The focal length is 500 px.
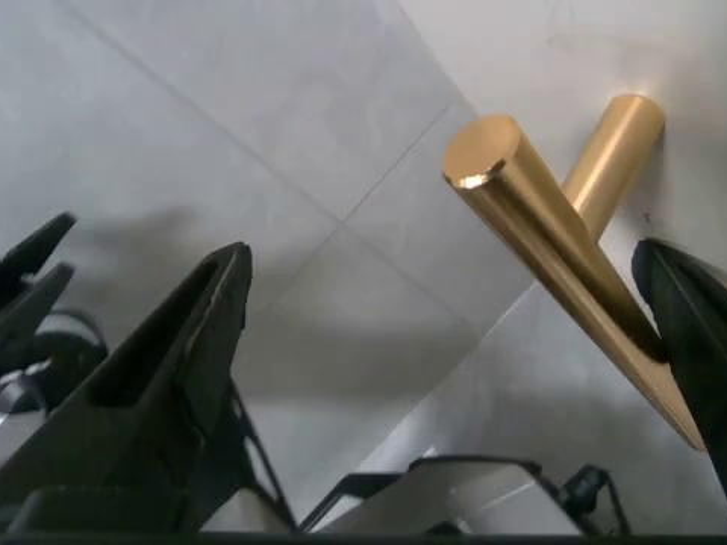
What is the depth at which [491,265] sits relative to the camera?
31.26 inches

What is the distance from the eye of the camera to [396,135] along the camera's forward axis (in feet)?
2.054

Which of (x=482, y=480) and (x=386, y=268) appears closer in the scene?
(x=482, y=480)

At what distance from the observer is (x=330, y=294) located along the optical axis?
751 mm

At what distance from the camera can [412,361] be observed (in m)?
0.880

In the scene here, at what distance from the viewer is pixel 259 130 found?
1.934 feet

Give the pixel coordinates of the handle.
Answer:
(568, 249)

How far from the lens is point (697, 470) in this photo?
609mm

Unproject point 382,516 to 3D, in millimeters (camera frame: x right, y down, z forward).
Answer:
(24, 308, 618)

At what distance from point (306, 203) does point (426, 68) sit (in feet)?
0.739

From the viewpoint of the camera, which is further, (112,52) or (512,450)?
(512,450)

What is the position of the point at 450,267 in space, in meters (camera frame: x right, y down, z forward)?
(0.138, -0.008, 0.775)

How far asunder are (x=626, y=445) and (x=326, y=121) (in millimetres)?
615

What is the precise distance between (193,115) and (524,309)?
2.064ft

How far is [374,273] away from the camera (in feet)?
2.448

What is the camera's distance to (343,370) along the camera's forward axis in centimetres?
84.5

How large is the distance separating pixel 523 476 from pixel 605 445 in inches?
10.73
